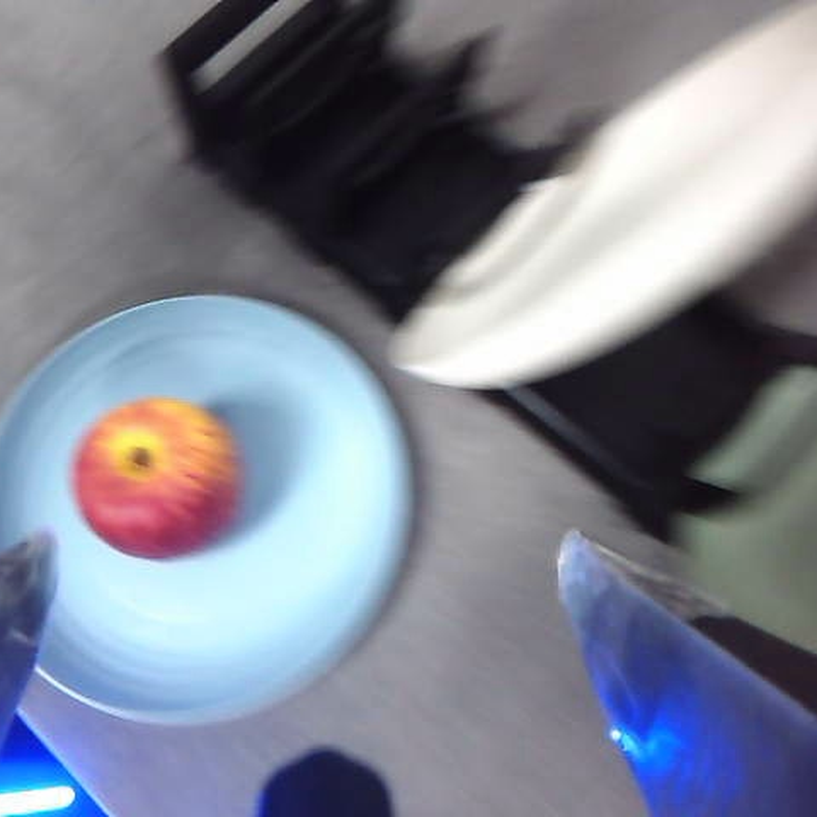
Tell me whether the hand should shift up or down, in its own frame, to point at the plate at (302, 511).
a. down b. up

a

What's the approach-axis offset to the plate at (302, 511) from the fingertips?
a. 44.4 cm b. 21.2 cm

b

